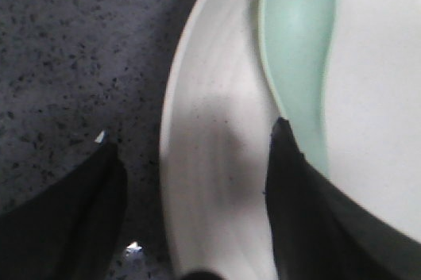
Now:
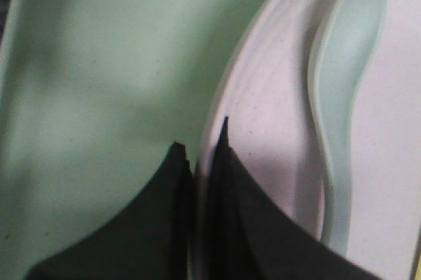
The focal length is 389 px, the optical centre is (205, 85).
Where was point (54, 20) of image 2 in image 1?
out of view
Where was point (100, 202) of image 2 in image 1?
out of view
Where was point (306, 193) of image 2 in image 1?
out of view
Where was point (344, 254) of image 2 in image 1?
out of view
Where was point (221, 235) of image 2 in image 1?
on the gripper
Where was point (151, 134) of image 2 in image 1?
out of view
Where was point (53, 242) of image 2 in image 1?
out of view
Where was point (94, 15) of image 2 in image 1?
out of view
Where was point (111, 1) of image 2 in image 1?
out of view
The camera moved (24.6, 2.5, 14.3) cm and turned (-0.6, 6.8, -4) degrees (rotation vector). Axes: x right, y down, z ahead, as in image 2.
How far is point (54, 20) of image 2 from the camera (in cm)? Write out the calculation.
Same point in image 1: out of view, so can't triangulate
Estimated depth ≈ 12.6 cm
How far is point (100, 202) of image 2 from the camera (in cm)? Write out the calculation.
Same point in image 1: out of view, so can't triangulate
Estimated depth ≈ 13.1 cm
